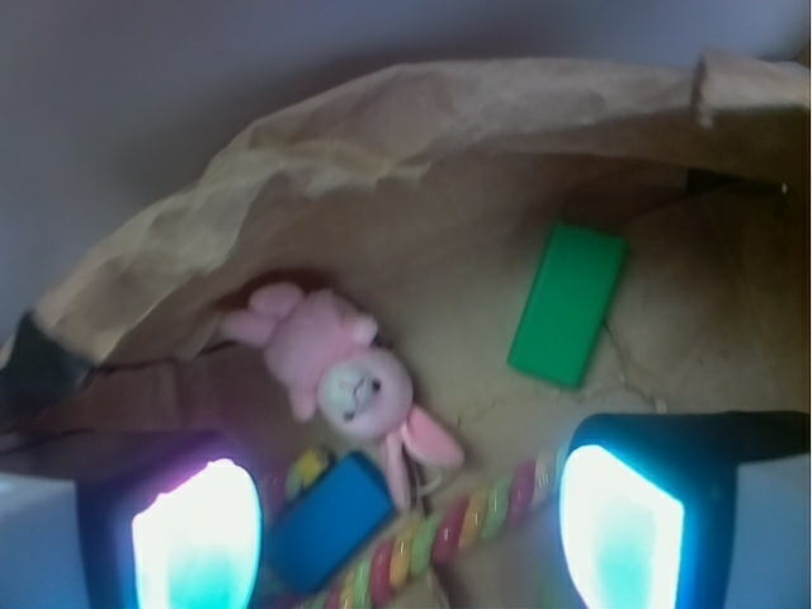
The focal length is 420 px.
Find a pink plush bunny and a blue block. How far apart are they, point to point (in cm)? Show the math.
Pink plush bunny: pixel (314, 339), depth ≈ 15.7 cm
Blue block: pixel (345, 508), depth ≈ 16.8 cm
Gap in the image plane ≈ 7.0 cm
Depth gap = 16.8 - 15.7 = 1.1 cm
Straight-line distance = √(gap in the image plane² + depth gap²) = √(7.0² + 1.1²) = 7.1 cm
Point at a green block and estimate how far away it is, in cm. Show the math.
Pixel: (581, 260)
Edges: (541, 378), (592, 231)
Size in pixels = √((592 - 541)² + (378 - 231)²) = 156 px
Real size ≈ 5.9 cm
Distance = focal length × real size / size in pixels = 420 × 5.9 / 156 = 15.9 cm
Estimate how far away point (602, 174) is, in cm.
15.9
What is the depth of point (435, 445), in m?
0.16
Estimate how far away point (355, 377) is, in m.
0.15
